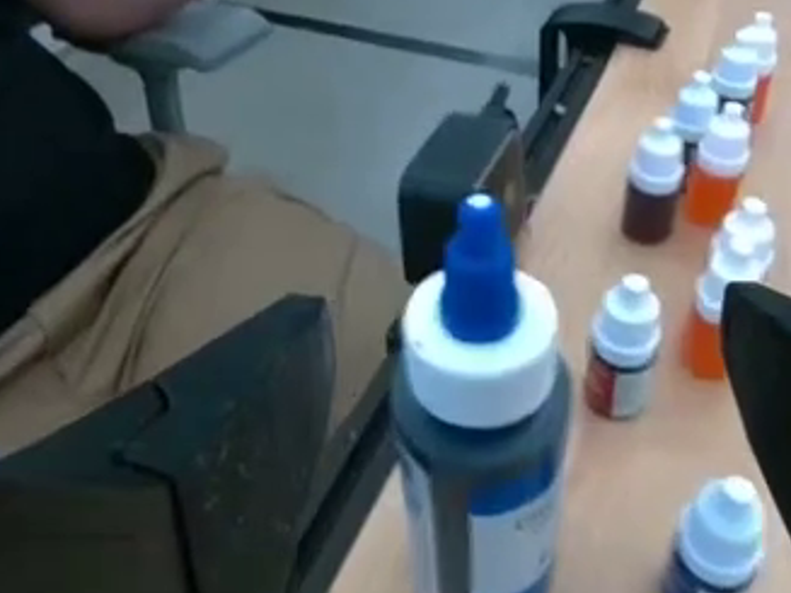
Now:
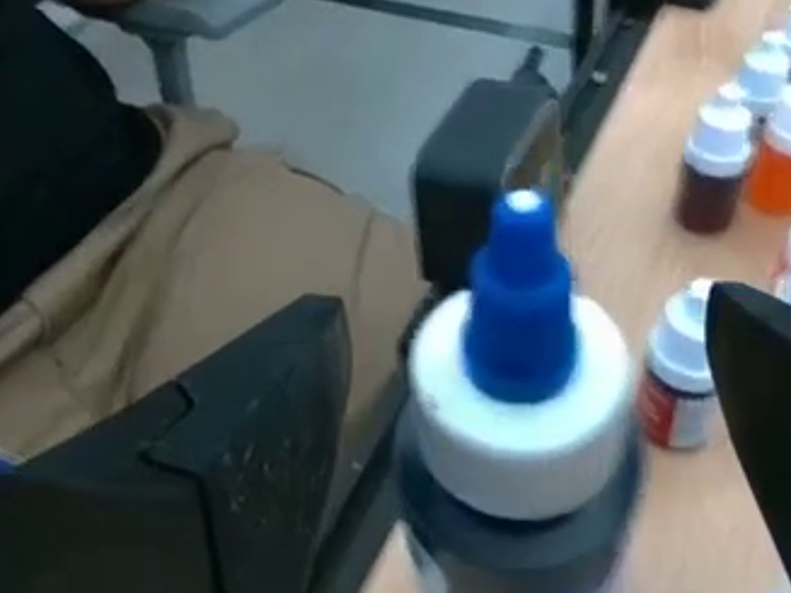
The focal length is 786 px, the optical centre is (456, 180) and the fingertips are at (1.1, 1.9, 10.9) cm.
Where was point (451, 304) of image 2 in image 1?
[429, 281]
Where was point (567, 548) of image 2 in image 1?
[514, 451]
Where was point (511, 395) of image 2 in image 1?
[475, 337]
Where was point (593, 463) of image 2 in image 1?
[534, 384]
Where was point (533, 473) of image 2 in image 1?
[491, 391]
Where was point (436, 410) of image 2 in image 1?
[421, 350]
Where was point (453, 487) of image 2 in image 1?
[432, 407]
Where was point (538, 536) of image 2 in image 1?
[494, 443]
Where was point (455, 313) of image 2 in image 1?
[432, 284]
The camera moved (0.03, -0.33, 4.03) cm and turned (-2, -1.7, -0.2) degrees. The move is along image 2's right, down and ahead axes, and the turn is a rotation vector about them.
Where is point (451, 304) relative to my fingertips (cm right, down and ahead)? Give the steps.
Same point in image 1: (429, 281)
Lens distortion: small
Corrected for the turn = (429, 281) rotated by (2, 1.7, 0.2) degrees = (452, 253)
Parallax in y = 253 - 304 = -51 px
Pixels from centre = 253 - 180 = 73 px
Depth = (focal length * move down - pixels from centre * move ahead) / parallax = (786 * (-0.33) - 73 * 4.03) / (-51) = (-259.38 - 294.19) / (-51) = -553.57 / (-51) = 10.9 cm
Right of the camera = (x - centre x) * depth / focal length = (451 - 456) * 10.9 / 786 = -0.1 cm
Down from the camera = (y - centre y) * depth / focal length = (304 - 180) * 10.9 / 786 = 1.7 cm
From the fingertips = (right, down, depth) - fingertips = (-0.1, 1.7, 10.9) - (1.1, 1.9, 10.9) = (-1.2, -0.2, 0.0) cm
Between the fingers? yes
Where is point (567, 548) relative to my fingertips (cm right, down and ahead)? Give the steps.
Same point in image 1: (514, 451)
Lens distortion: small
Corrected for the turn = (514, 451) rotated by (2, 1.7, 0.2) degrees = (536, 422)
Parallax in y = 422 - 548 = -126 px
Pixels from centre = 422 - 180 = 242 px
Depth = (focal length * move down - pixels from centre * move ahead) / parallax = (786 * (-0.33) - 242 * 4.03) / (-126) = (-259.38 - 975.26) / (-126) = -1234.64 / (-126) = 9.8 cm
Right of the camera = (x - centre x) * depth / focal length = (567 - 456) * 9.8 / 786 = 1.4 cm
Down from the camera = (y - centre y) * depth / focal length = (548 - 180) * 9.8 / 786 = 4.6 cm
From the fingertips = (right, down, depth) - fingertips = (1.4, 4.6, 9.8) - (1.1, 1.9, 10.9) = (0.3, 2.7, -1.1) cm
Between the fingers? no
